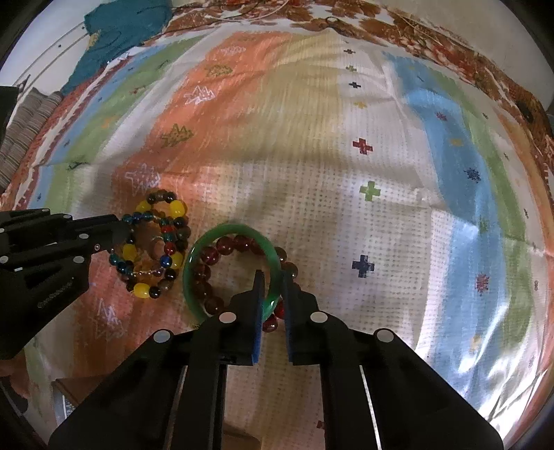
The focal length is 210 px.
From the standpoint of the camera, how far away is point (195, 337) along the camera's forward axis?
0.064 meters

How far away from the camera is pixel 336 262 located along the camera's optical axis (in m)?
0.140

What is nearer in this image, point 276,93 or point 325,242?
point 325,242

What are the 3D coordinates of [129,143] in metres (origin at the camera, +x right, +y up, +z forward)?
(-0.171, 0.097, 0.191)

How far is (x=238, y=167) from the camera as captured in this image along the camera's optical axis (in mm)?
157

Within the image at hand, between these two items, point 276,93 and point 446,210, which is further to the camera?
point 276,93

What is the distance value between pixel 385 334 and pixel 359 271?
7.3 cm

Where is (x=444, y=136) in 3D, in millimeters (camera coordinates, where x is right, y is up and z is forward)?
(209, 113, 186)

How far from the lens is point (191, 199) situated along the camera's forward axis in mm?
159

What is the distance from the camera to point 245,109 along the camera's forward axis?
0.197m

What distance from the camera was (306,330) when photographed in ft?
0.240

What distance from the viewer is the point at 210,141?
18.1 cm

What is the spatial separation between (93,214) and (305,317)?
21.7 cm

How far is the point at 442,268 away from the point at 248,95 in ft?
0.843

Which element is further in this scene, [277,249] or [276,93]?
[276,93]

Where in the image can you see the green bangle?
(222, 231)

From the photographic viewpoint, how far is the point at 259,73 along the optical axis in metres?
0.229

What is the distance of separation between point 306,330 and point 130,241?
155 millimetres
